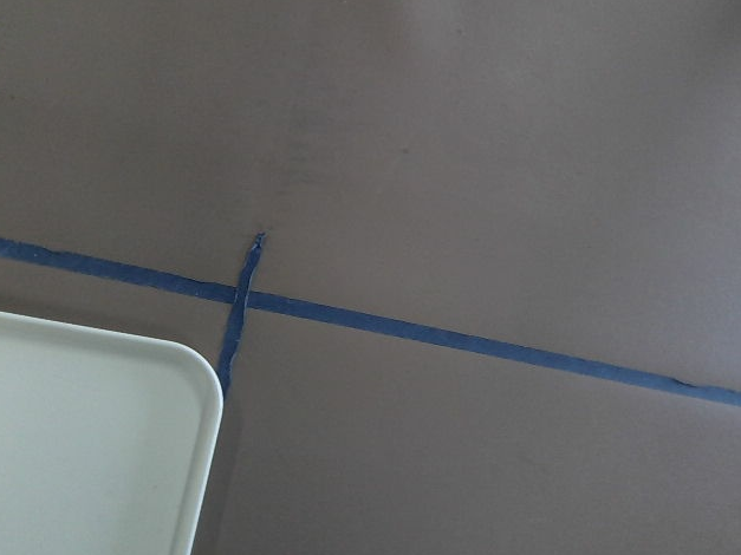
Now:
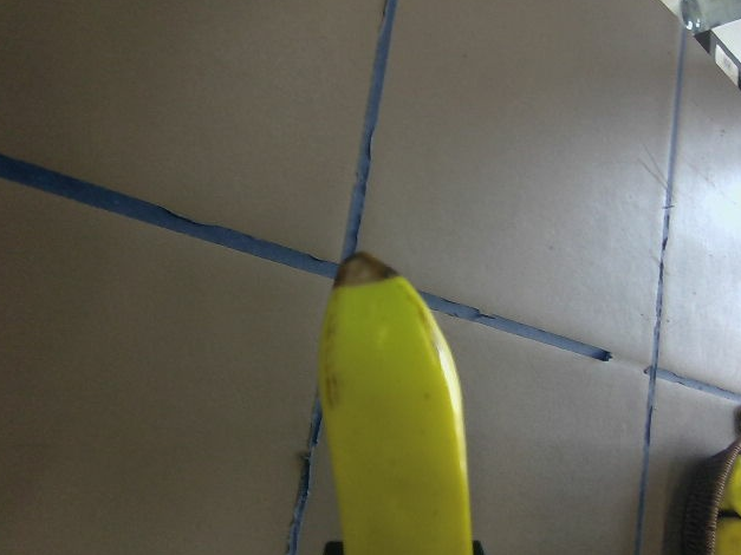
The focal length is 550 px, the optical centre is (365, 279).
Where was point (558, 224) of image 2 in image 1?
out of view
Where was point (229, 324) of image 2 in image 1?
[727, 463]
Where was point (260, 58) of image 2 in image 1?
[722, 245]
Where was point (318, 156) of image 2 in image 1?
out of view
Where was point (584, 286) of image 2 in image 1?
out of view
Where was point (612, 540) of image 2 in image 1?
out of view
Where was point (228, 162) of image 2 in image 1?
[711, 334]
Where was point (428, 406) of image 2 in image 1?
out of view
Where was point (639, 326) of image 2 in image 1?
out of view
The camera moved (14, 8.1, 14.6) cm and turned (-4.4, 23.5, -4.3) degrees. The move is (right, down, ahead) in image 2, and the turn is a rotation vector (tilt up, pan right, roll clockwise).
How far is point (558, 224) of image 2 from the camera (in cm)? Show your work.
Same point in image 1: out of view, so can't triangulate
Estimated depth ≈ 47.6 cm
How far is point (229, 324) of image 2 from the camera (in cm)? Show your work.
Same point in image 1: (727, 463)
Lens distortion: small
Without the rotation = (727, 463) rotated by (4.4, -23.5, 4.3) degrees = (446, 408)
Shift in x = 446 − 229 = 217 px
Pixels from centre = 446 − 365 = 81 px
Depth = (focal length × move right − pixels from centre × move ahead) / shift = (550 × 14 − 81 × 14.6) / 217 = (7700 − 1182.6) / 217 = 6517.4 / 217 = 30.0 cm
